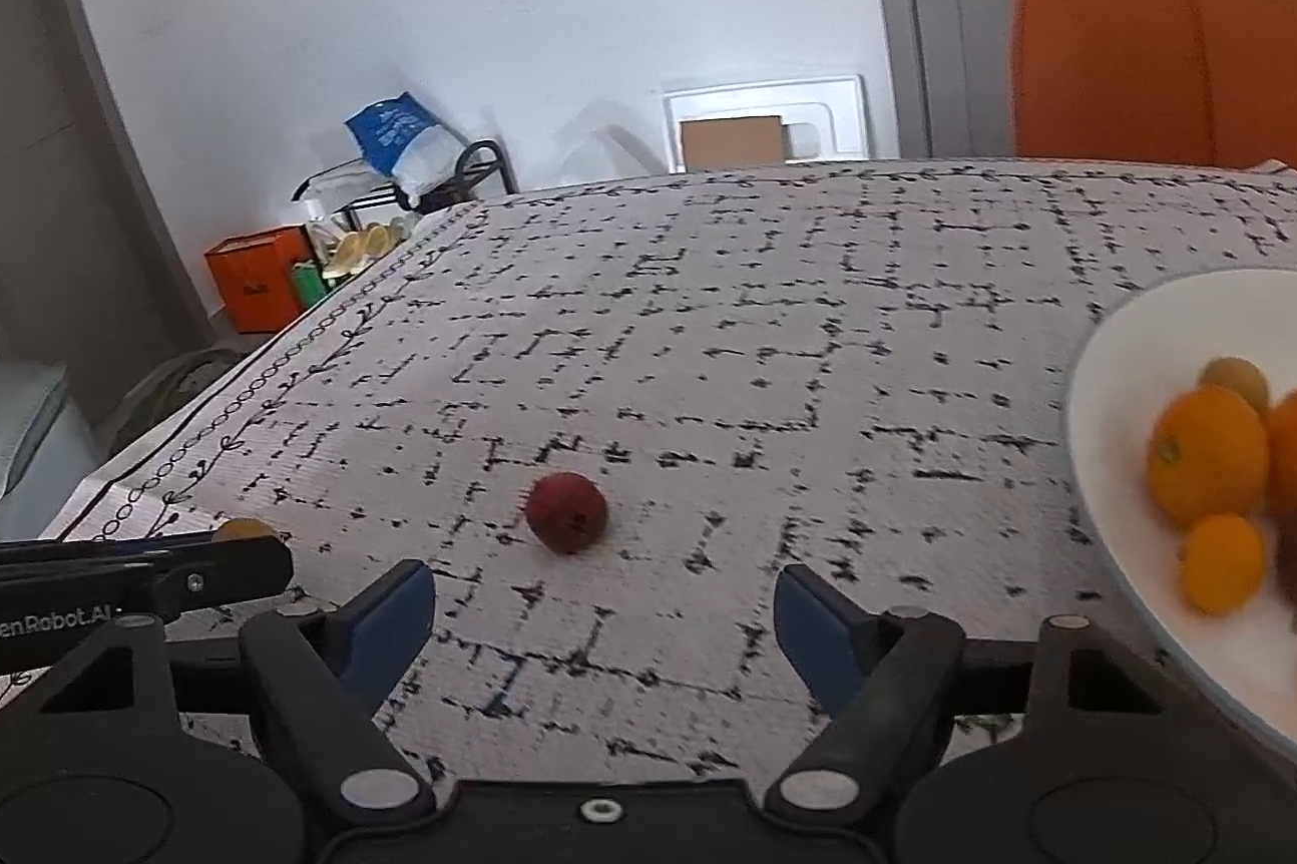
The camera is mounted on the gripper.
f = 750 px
> If this photo were flipped top to bottom, which half would the part of the white plate seen at (1173, 315) appear in, right or left?
right
> Should a person facing the camera turn right to look at the orange box seen at (249, 269)?
yes
